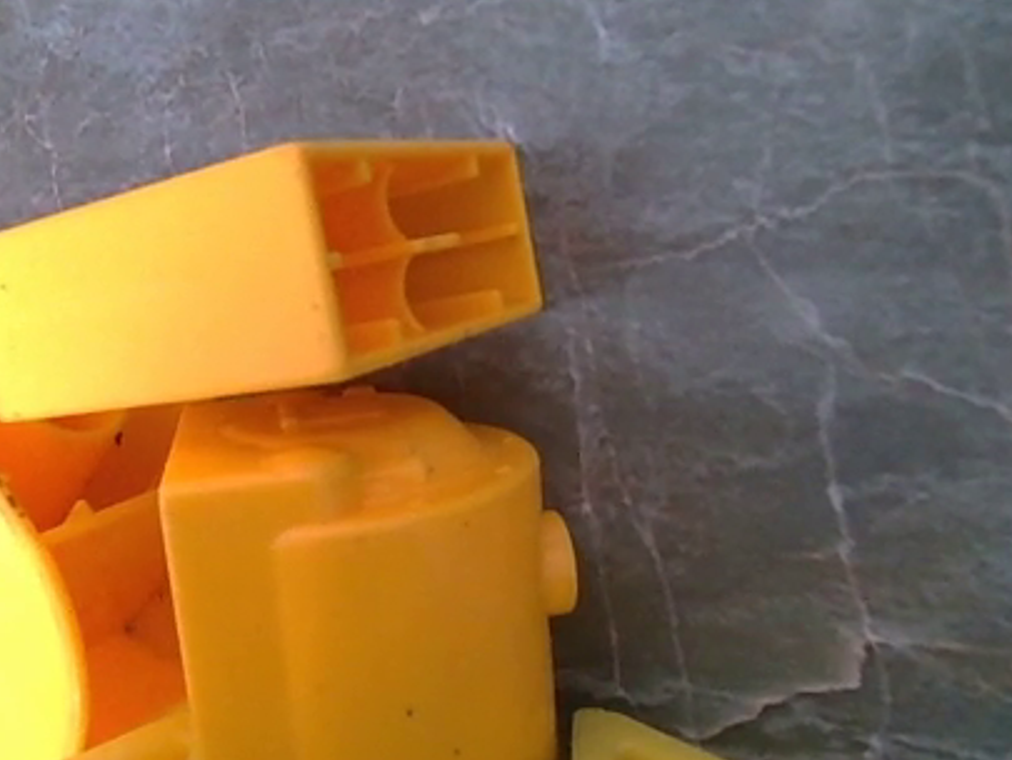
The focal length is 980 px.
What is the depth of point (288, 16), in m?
0.10
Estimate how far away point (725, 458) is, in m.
0.08
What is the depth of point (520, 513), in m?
0.07
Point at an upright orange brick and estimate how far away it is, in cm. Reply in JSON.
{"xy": [356, 603], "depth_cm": 6.8}
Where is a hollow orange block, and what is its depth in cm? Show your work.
Pixel: (231, 278)
Opposite edges: (225, 163), (282, 389)
Size in the image = sqrt((282 - 225)^2 + (389 - 163)^2) = 233 px
Actual size: about 1.5 cm
Distance = focal length * actual size / size in the image = 980 * 1.5 / 233 = 6.3 cm
